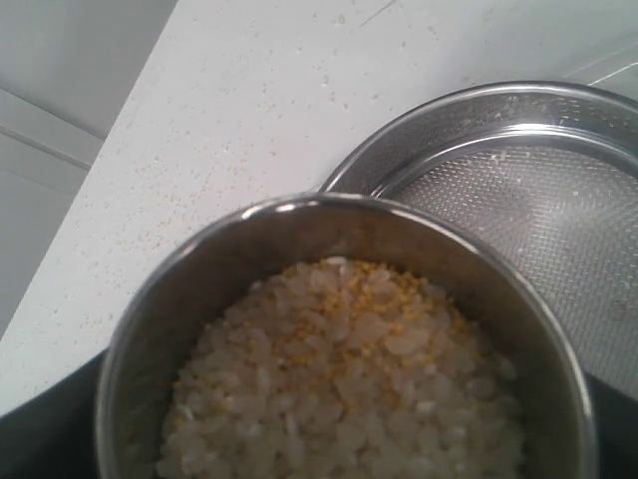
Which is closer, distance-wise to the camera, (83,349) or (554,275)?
(554,275)

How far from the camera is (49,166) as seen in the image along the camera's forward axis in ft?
2.984

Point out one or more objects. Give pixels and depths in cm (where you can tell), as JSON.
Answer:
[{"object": "yellow-and-pale grains", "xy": [348, 390], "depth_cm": 8.2}, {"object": "small steel cup", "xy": [299, 232]}]

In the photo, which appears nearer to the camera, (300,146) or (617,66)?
(617,66)

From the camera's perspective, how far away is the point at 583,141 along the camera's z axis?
246mm

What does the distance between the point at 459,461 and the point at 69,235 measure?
0.512 m

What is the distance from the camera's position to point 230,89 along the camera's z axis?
438 mm

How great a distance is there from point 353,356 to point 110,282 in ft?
1.304

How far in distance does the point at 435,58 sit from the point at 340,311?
0.915ft

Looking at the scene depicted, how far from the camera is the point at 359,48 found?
373 mm

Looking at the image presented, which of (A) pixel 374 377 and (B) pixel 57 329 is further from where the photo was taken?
(B) pixel 57 329

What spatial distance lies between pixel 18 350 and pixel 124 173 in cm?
19.8

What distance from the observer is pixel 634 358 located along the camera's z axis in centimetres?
21.0

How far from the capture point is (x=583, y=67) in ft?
0.896

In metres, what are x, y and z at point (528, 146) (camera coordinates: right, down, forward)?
(0.113, -0.038, 0.265)

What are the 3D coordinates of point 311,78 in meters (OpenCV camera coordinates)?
(-0.005, -0.110, 0.389)

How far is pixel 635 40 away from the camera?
0.857 feet

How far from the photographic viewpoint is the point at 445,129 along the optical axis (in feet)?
0.899
